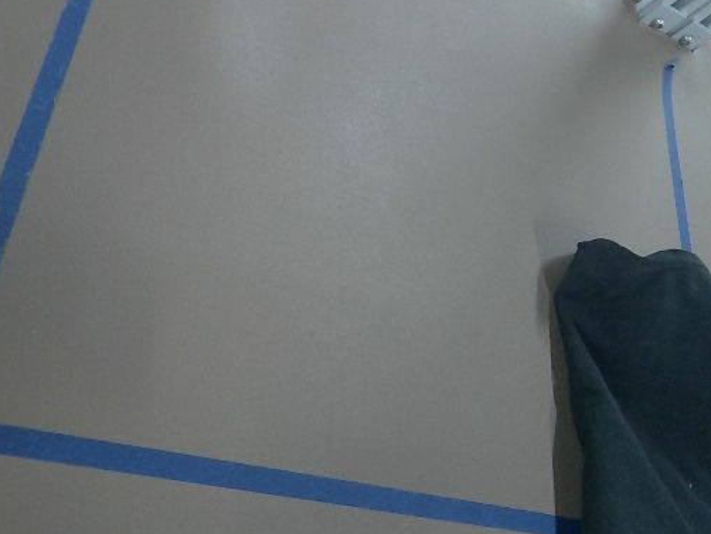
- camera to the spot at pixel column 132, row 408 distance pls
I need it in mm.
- 249 mm
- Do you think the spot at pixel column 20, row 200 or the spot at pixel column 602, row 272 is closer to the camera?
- the spot at pixel column 20, row 200
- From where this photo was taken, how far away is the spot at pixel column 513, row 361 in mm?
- 348 mm
